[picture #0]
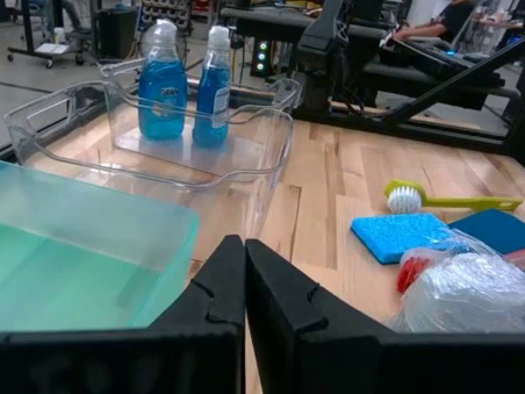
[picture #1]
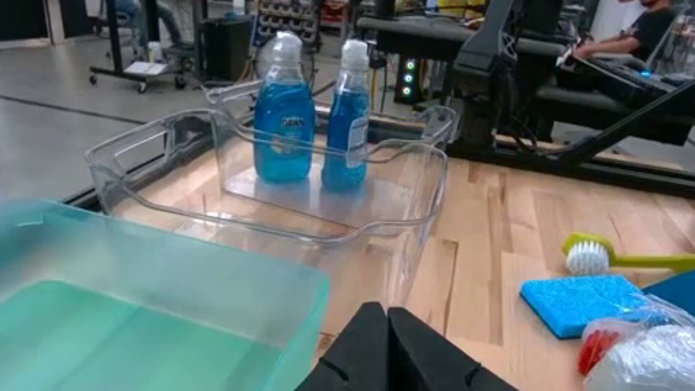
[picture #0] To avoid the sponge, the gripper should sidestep left.
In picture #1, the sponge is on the right.
